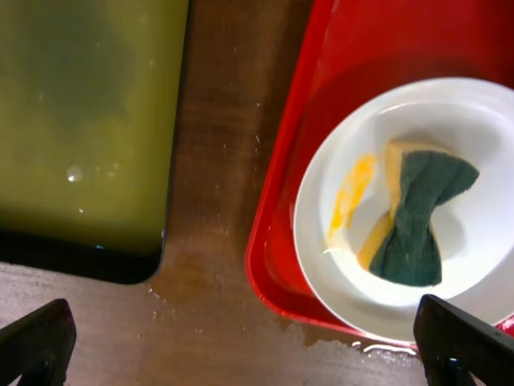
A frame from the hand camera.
After mirroring the image top-to-bottom, is the sponge on the right or left side? Right
Ignoring the half of the frame that the part of the white plate at pixel [507, 224] is missing from, which half remains to look at, right or left? Right
